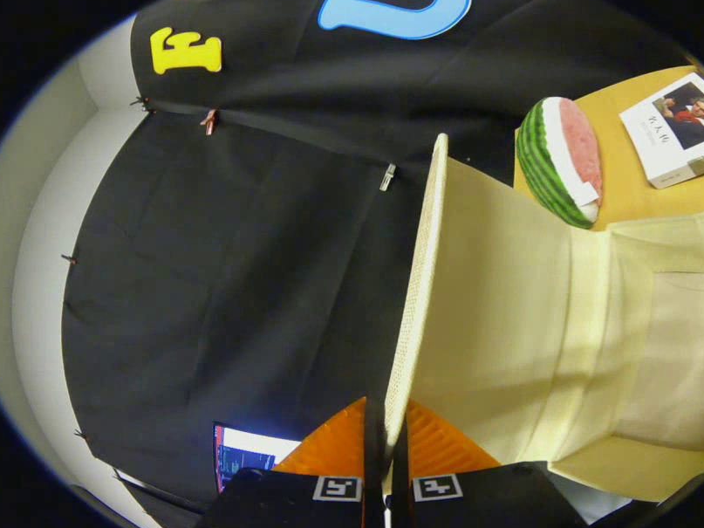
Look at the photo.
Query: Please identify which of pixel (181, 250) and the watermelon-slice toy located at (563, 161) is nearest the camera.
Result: The watermelon-slice toy located at (563, 161)
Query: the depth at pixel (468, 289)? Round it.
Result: 17 centimeters
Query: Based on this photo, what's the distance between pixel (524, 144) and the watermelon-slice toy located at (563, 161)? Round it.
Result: 10 centimeters
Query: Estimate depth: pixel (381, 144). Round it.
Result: 92 centimeters
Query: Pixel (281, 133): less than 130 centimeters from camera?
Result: Yep
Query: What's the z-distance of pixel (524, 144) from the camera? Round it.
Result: 41 centimeters
